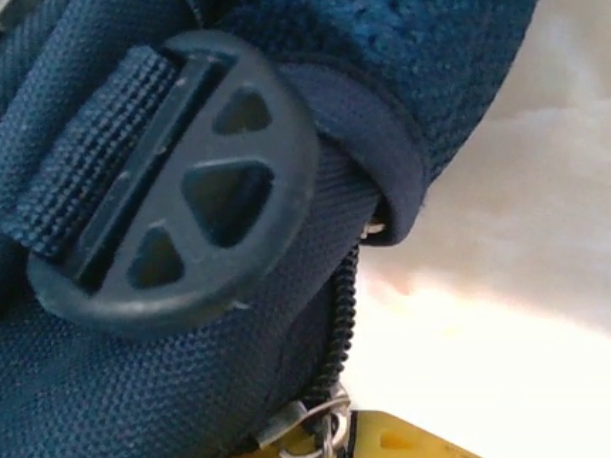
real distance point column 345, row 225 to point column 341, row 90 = 16 millimetres
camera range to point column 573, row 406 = 138 millimetres
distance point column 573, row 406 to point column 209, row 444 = 113 millimetres
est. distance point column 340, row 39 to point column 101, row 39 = 29 millimetres
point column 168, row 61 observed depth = 61 millimetres
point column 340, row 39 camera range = 68 millimetres
